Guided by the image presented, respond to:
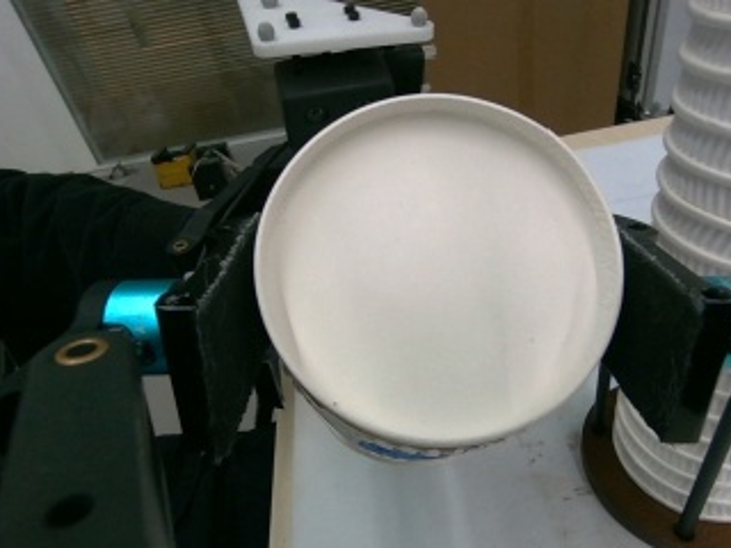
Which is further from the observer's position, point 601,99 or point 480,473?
point 601,99

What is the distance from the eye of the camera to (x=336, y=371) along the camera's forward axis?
80mm

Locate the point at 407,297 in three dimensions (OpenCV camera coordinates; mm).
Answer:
(7, 4, 83)

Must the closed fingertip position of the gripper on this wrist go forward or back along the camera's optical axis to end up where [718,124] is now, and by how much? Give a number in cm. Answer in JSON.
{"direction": "forward", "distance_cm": 3.2}

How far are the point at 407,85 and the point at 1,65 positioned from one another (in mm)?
2673

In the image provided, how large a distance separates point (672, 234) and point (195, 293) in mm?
170

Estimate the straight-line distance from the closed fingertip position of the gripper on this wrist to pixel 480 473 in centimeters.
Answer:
21.2

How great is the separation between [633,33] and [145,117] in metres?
2.200

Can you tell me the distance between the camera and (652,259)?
7.8 cm

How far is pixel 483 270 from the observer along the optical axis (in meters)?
0.084

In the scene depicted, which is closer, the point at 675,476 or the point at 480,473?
the point at 675,476

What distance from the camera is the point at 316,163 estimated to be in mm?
87

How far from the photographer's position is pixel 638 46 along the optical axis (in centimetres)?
182.2

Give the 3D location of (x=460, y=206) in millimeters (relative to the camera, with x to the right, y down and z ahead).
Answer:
(17, -12, 86)

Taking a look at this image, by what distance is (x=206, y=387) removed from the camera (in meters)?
0.074

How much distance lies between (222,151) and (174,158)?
24.0 cm

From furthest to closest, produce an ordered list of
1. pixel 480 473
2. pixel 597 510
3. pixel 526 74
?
pixel 526 74 → pixel 480 473 → pixel 597 510

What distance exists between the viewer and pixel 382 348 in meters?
0.081

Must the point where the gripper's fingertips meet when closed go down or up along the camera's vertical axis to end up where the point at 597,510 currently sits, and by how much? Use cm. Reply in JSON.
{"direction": "down", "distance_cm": 11.8}

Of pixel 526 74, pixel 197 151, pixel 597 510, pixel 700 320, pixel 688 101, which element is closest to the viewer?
pixel 700 320

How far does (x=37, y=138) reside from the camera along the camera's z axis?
237.0 cm

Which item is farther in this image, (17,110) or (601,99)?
(17,110)

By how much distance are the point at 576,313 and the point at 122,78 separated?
107.33 inches

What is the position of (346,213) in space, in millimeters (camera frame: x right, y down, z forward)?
(-3, -10, 86)

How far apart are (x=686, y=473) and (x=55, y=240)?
0.400 meters

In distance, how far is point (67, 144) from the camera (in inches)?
94.93

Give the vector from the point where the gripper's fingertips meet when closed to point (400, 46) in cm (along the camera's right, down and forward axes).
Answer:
(-0.1, -8.8, 6.5)
